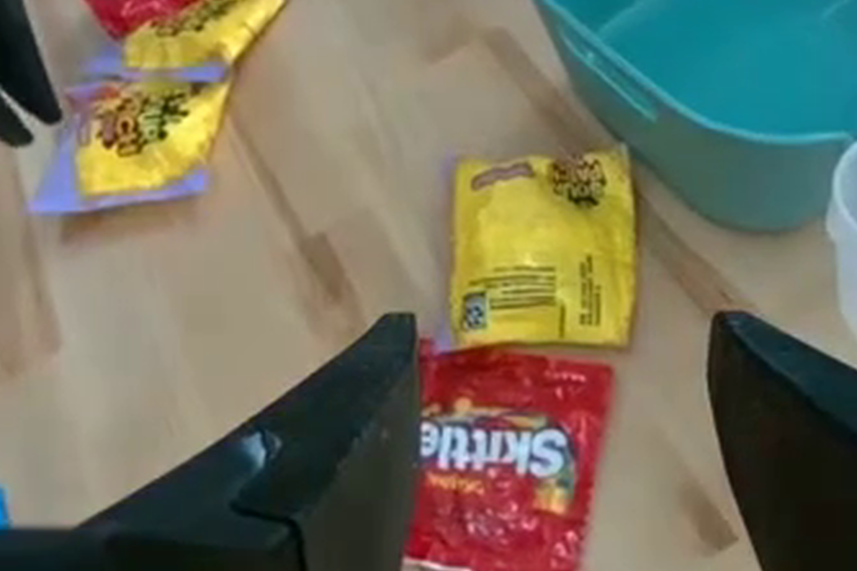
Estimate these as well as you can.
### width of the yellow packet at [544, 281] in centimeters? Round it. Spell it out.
six centimetres

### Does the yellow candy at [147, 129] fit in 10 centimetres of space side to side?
yes

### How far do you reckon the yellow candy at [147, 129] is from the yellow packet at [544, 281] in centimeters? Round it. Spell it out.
nineteen centimetres

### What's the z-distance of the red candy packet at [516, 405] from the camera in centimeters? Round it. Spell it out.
twenty-seven centimetres

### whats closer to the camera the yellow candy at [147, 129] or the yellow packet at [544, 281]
the yellow packet

